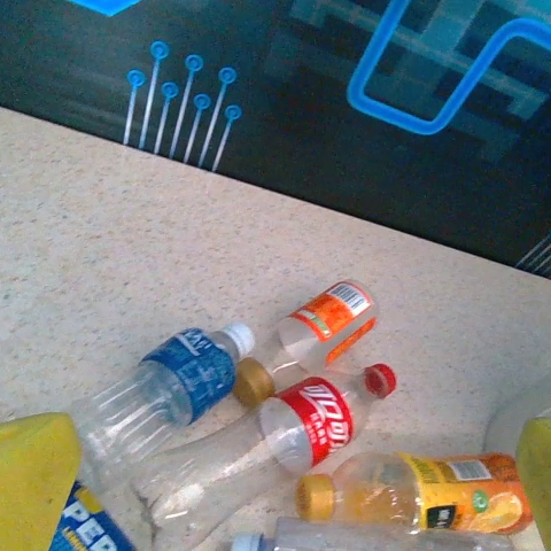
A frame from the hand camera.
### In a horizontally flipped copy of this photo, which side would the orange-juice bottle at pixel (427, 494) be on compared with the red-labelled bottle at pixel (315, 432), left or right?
Left

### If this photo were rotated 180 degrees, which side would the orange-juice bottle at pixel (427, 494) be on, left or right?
Left

